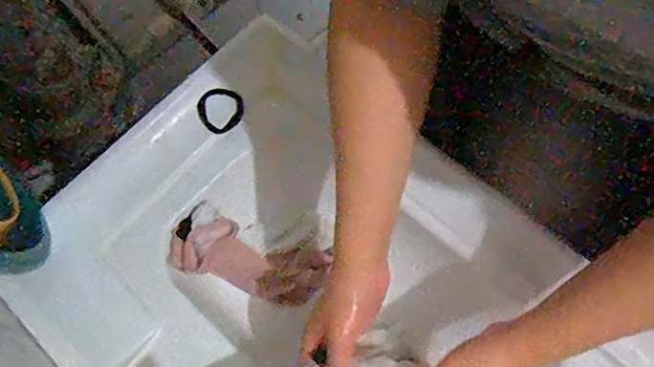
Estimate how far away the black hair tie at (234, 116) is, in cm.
59.6
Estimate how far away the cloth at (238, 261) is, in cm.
58.5
